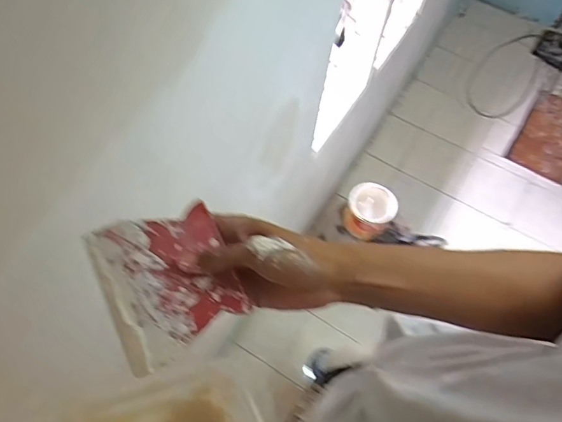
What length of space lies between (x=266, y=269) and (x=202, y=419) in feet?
0.865

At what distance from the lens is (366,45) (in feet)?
5.490

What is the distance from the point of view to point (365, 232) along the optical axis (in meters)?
1.759

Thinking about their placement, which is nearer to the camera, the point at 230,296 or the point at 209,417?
the point at 230,296

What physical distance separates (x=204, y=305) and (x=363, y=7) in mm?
1415

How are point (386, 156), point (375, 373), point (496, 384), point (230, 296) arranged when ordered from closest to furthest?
point (496, 384)
point (230, 296)
point (375, 373)
point (386, 156)

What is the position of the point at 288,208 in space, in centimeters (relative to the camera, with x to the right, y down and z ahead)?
(2.2, -0.6, 141.3)

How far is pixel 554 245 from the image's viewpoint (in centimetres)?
236.2

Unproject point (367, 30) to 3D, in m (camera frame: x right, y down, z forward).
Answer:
(0.295, -0.620, 1.614)

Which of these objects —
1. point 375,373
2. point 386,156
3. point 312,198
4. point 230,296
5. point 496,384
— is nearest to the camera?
point 496,384

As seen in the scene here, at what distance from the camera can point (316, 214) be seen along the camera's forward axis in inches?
58.83

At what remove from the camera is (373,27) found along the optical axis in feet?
5.223

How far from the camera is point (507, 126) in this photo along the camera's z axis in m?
2.675

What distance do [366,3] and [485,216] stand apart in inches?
54.27

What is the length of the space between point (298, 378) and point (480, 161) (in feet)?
5.006

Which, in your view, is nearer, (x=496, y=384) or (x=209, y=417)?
(x=496, y=384)

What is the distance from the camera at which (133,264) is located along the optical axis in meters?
0.379

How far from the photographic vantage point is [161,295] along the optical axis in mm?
373

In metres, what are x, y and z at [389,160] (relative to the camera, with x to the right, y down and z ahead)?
(0.569, -0.262, 2.482)

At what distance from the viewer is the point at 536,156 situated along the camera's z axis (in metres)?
2.632

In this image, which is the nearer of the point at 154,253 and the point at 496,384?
the point at 496,384

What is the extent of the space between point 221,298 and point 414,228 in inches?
95.73

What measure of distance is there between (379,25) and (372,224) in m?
0.673
